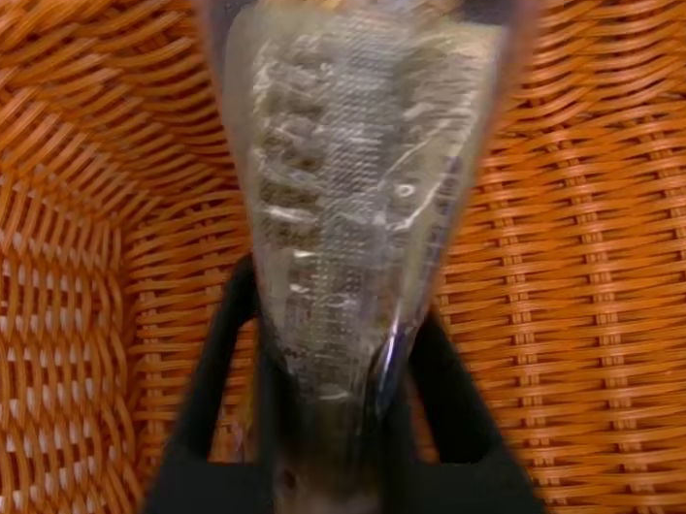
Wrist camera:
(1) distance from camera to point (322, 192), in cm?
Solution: approximately 8.0 cm
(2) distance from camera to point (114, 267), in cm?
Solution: approximately 21.7 cm
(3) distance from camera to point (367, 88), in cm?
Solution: approximately 7.7 cm
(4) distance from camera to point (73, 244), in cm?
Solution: approximately 20.3 cm
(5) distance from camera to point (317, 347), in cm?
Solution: approximately 8.7 cm
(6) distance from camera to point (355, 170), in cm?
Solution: approximately 8.0 cm
